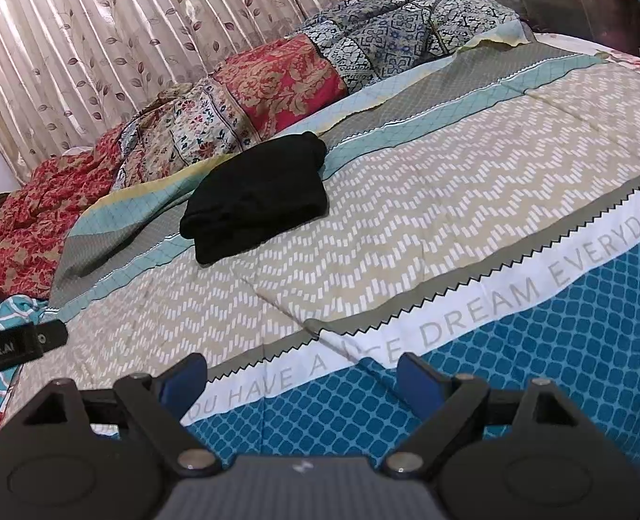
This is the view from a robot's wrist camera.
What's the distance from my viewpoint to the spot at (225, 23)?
approx. 43.6 inches
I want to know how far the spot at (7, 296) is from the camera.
approx. 28.0 inches
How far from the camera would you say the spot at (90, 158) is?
approx. 39.3 inches
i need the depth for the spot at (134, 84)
approx. 44.6 inches
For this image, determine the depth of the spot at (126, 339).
approx. 16.3 inches
